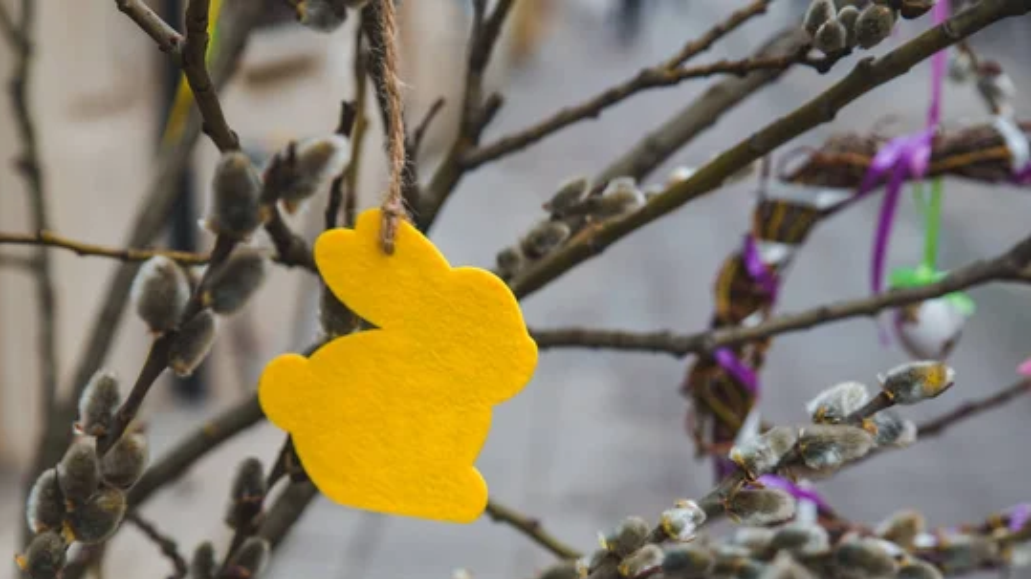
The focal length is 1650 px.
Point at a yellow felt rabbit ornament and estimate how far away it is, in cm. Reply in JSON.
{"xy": [400, 375], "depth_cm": 48.4}
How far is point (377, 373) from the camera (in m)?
0.483
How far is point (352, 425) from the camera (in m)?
0.491
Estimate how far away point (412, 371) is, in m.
0.485
